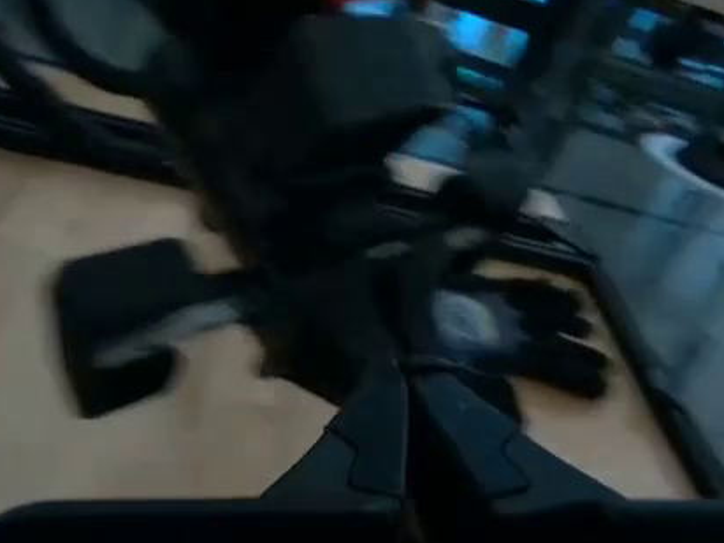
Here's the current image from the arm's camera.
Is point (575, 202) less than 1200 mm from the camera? no
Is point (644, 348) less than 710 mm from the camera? yes
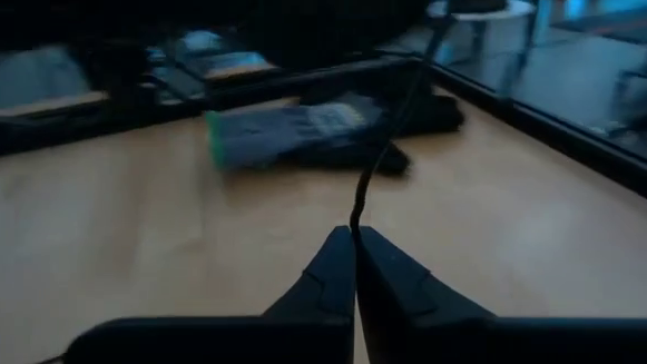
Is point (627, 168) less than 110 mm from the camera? no
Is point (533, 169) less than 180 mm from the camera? no
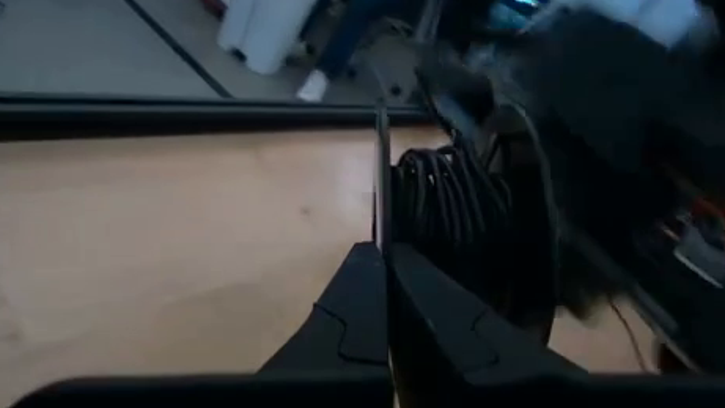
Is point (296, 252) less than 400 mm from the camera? yes
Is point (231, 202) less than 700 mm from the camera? yes
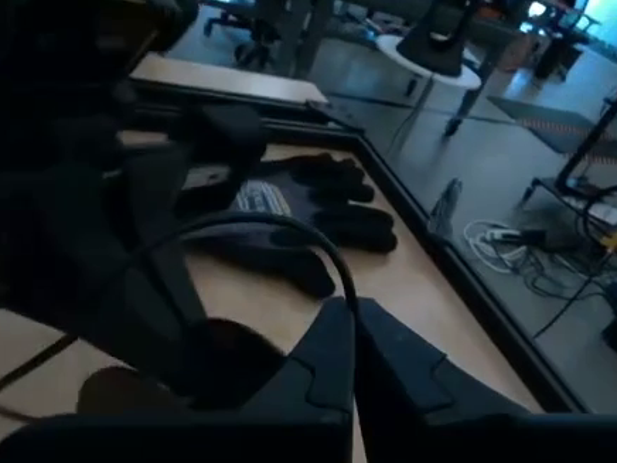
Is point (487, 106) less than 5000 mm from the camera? yes
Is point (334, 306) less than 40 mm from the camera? no
